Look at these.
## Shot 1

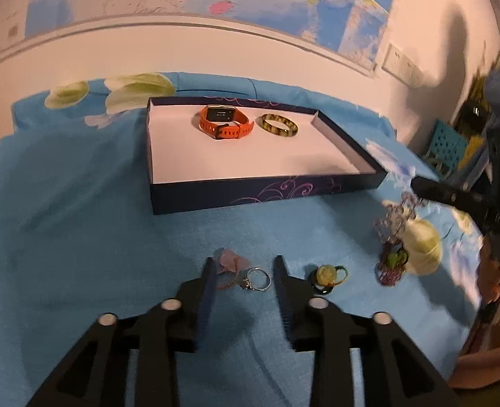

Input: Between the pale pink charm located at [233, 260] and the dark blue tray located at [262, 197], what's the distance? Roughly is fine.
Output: 3 inches.
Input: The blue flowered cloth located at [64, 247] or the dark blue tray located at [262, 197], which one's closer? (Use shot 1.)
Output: The blue flowered cloth.
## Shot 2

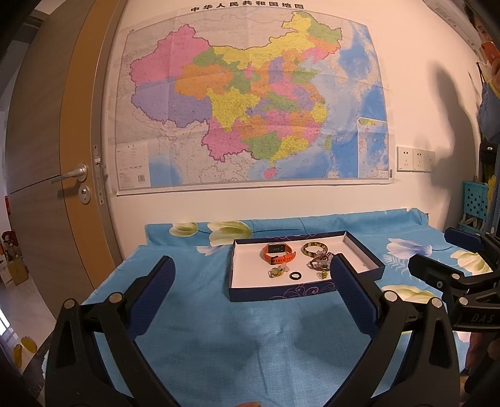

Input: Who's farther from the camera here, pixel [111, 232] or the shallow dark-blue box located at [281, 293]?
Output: Pixel [111, 232].
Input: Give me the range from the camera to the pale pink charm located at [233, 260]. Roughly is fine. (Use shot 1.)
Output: 6 inches.
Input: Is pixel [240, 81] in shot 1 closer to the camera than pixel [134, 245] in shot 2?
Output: Yes.
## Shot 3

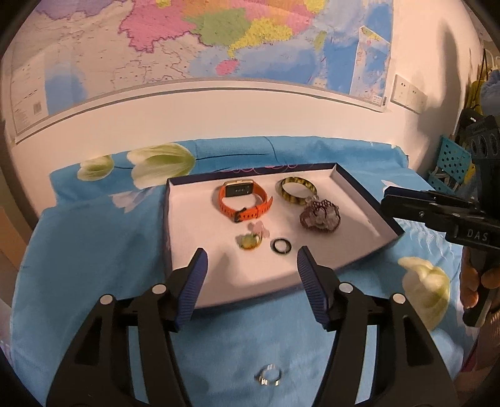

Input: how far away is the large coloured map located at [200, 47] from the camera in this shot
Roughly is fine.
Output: 9 inches.
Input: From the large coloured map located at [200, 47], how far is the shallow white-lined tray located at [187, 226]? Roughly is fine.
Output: 11 inches.
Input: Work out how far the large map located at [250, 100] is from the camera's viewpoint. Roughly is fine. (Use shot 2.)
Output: 19 inches.
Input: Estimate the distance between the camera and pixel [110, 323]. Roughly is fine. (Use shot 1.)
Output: 2 inches.
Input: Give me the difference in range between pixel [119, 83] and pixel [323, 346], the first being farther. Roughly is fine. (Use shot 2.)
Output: 10 inches.
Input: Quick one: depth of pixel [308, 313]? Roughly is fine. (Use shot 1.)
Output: 3 inches.
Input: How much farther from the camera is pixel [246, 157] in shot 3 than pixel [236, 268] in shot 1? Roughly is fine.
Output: 8 inches.
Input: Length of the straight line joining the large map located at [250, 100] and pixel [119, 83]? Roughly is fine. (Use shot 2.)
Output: 18 inches.
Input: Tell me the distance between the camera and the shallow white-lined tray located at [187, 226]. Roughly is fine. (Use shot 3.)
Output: 9 inches.
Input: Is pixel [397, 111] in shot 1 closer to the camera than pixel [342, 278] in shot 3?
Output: No.
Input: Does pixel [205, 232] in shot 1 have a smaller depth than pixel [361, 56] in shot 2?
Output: Yes.
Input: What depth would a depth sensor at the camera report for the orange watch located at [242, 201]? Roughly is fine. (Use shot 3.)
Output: 11 inches.
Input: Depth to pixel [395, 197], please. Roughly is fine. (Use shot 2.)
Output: 21 inches.
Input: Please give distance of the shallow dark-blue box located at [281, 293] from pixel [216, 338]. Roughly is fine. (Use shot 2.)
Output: 5 inches.
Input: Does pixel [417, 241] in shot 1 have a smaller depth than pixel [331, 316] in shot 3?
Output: No.
